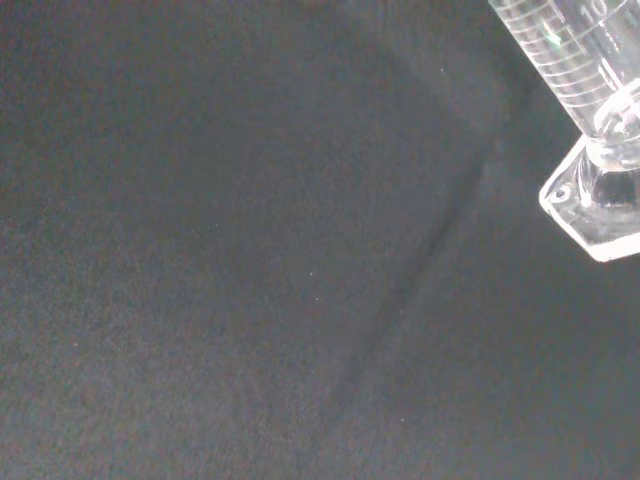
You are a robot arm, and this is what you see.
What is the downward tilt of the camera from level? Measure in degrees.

Around 65°

